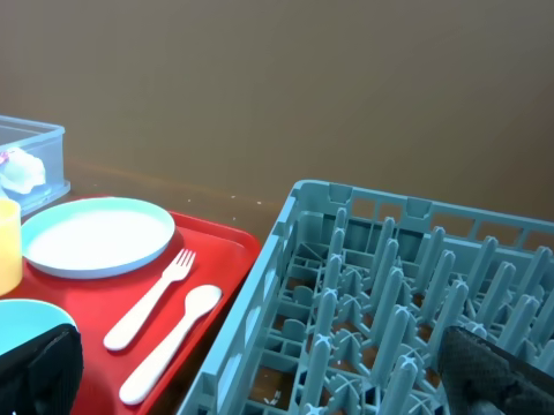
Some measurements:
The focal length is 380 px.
which of the surface at x=173, y=244 and the surface at x=215, y=87 does the camera see from farther away
Tell me briefly. Answer: The surface at x=215, y=87, I'd say.
What distance separates the surface at x=226, y=276 from the camera? Round it. Answer in a sentence. Answer: I'd estimate 17in.
Camera-to-surface at x=357, y=107 range? Round it. Answer in a sentence. Answer: I'd estimate 22in.
Of the surface at x=464, y=111 and the surface at x=185, y=164, which sits deeper in the scene? Answer in a sentence. Answer: I'd go with the surface at x=185, y=164.
